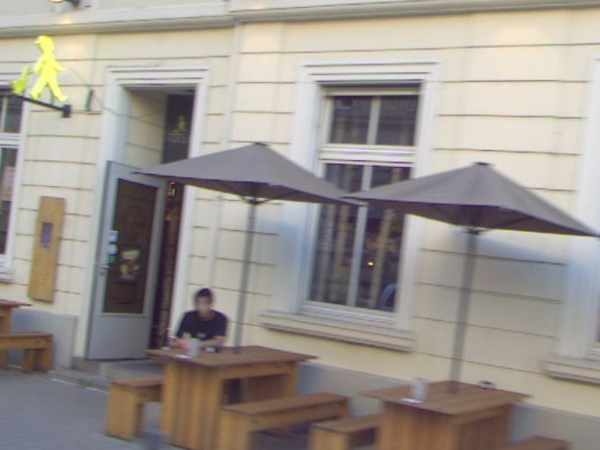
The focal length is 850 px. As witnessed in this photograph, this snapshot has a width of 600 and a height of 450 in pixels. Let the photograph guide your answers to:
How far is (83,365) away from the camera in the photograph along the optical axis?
33.3 feet

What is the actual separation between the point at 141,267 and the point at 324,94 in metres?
3.47

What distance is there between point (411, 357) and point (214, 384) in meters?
1.83

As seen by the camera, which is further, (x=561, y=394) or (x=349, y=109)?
(x=349, y=109)

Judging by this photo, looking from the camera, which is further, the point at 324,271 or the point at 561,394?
the point at 324,271

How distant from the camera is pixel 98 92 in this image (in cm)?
1054

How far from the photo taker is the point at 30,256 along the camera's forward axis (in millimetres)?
10928

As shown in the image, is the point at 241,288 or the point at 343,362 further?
the point at 241,288

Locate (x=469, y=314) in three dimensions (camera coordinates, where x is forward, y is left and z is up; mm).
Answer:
(7131, -1448, -729)

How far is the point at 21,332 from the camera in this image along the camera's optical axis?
10.8m

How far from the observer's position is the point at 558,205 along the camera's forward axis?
6965 mm

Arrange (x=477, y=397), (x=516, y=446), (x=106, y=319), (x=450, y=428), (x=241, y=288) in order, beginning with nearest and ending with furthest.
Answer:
(x=450, y=428) < (x=477, y=397) < (x=516, y=446) < (x=241, y=288) < (x=106, y=319)

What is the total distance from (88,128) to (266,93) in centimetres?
276

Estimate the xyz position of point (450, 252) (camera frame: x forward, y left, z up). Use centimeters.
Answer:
(750, -135, -23)

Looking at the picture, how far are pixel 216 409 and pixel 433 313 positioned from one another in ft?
6.82

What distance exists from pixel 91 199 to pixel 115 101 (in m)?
1.15

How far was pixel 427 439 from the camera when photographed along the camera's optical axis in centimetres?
586

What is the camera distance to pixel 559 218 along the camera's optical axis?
20.4 feet

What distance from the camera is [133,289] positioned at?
10.5 meters

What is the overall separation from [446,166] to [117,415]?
353 centimetres

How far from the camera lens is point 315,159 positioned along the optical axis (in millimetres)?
8647

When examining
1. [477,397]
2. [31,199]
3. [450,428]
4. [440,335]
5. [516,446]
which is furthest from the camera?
[31,199]

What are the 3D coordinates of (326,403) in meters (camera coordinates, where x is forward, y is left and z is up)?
(7.47, -0.24, -1.52)
